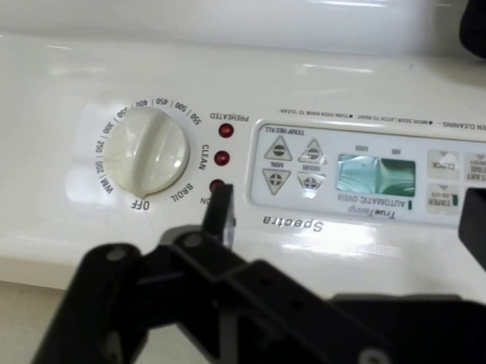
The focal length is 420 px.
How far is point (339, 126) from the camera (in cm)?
25.1
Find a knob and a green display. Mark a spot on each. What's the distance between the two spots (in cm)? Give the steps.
Knob: at (146, 148), depth ≈ 23.8 cm
Green display: at (369, 175), depth ≈ 24.3 cm
Difference across the image ≈ 12.8 cm
Depth difference = 24.3 - 23.8 = 0.5 cm
Distance = sqrt(difference across the image^2 + depth difference^2) = sqrt(12.8^2 + 0.5^2) = 12.8 cm
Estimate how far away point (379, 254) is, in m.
0.23
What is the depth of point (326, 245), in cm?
23.4
